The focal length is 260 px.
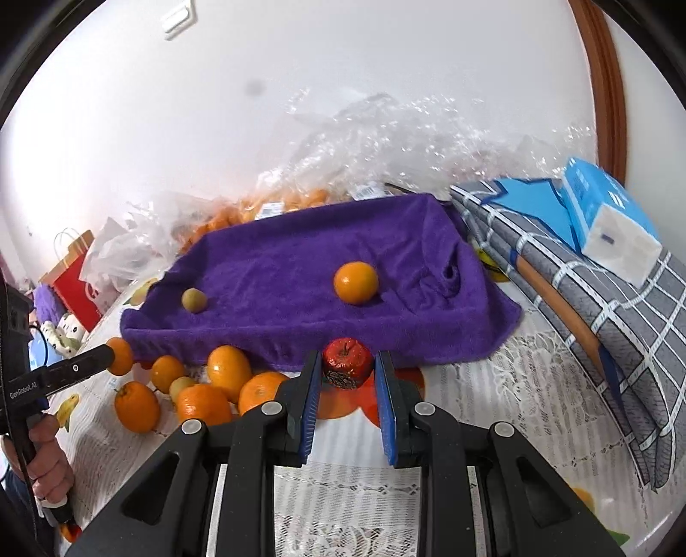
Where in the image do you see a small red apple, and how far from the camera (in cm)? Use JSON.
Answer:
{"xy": [347, 361], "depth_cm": 11.5}

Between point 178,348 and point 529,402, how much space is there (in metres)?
0.262

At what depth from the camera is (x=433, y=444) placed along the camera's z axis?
0.062 meters

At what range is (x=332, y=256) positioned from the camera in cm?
28.3

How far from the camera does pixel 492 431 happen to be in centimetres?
6.4

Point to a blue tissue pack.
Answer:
(604,218)

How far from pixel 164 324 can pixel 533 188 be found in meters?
0.455

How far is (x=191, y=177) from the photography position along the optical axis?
0.476m

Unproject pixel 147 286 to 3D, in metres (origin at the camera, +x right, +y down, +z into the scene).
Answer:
(-0.337, -0.008, 0.349)

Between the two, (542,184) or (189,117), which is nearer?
(542,184)

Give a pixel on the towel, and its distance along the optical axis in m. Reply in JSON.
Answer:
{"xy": [278, 274], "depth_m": 0.278}

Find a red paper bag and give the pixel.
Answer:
(74, 281)

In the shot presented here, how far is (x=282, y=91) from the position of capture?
35.7cm

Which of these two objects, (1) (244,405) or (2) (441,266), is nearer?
(1) (244,405)

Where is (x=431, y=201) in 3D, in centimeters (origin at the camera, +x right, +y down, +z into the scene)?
(9.3, -10.0, 27.2)

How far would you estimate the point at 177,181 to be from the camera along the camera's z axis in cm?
48.4

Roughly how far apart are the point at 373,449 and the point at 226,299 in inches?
8.40

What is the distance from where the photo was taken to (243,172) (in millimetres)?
458

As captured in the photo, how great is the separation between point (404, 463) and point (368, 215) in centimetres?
28.7

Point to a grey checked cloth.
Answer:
(600,309)

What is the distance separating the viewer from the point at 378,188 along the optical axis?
13.26 inches

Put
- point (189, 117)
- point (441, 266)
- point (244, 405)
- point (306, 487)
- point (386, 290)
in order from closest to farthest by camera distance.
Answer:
point (306, 487), point (244, 405), point (441, 266), point (386, 290), point (189, 117)
